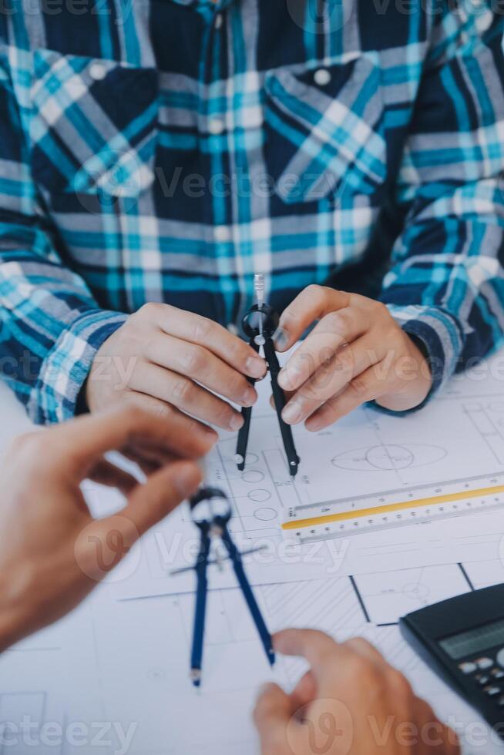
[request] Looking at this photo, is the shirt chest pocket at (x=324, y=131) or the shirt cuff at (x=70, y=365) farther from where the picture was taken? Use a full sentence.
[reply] Comparing the shirt chest pocket at (x=324, y=131) with the shirt cuff at (x=70, y=365), the object at greater depth is the shirt chest pocket.
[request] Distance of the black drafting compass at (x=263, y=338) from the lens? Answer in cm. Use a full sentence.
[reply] The z-distance from the camera to the black drafting compass at (x=263, y=338) is 75.1 cm.
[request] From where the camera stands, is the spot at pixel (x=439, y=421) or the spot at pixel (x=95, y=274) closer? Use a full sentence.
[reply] Between the spot at pixel (x=439, y=421) and the spot at pixel (x=95, y=274), the one closer to the camera is the spot at pixel (x=439, y=421).
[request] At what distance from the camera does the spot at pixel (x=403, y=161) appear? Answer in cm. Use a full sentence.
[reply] From the lens, the spot at pixel (x=403, y=161) is about 98.0 cm away.
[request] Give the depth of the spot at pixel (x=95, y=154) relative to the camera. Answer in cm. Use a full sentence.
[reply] The image puts the spot at pixel (x=95, y=154) at a depth of 91.7 cm.
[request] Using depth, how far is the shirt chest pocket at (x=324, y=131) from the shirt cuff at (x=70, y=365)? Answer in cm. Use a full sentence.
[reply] The estimated distance from the shirt cuff at (x=70, y=365) to the shirt chest pocket at (x=324, y=131) is 33.1 cm.
